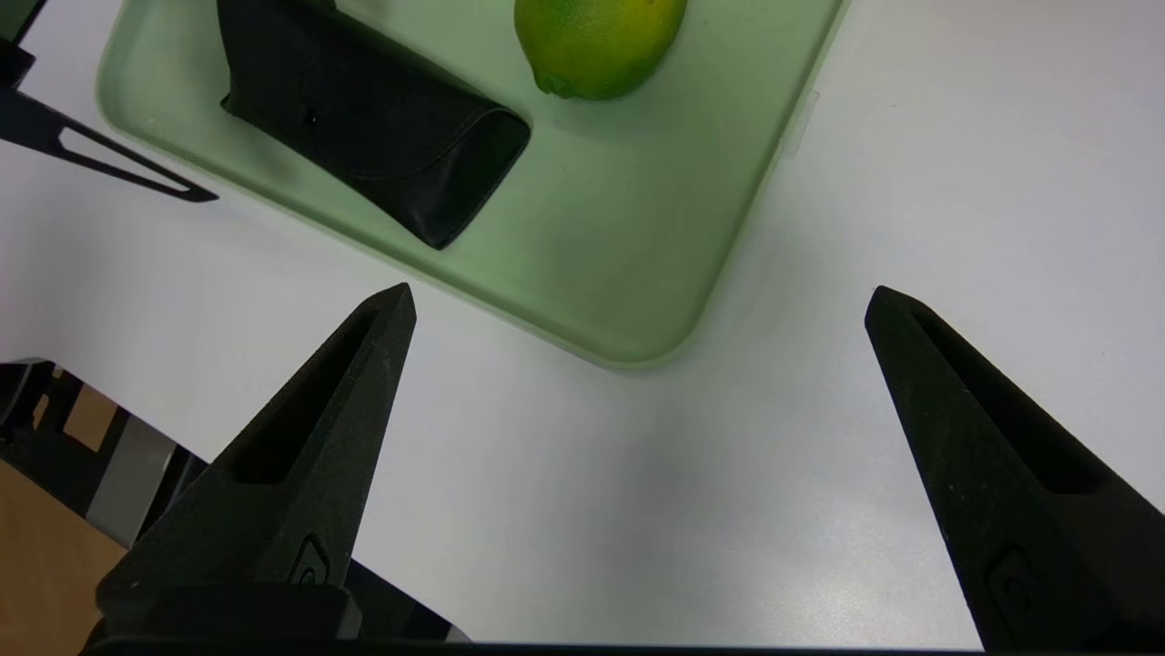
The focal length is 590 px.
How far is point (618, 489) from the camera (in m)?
0.26
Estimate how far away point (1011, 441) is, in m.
0.08
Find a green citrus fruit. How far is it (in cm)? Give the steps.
Position in the image: (596, 42)
Opposite edges: (523, 49), (667, 49)
Size in the image = 667 - 523 = 144 px
Physical size ≈ 5.7 cm
Distance = focal length × physical size / size in the image = 590 × 5.7 / 144 = 23.4 cm
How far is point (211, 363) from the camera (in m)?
0.32
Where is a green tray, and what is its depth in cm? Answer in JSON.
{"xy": [592, 249], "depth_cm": 26.7}
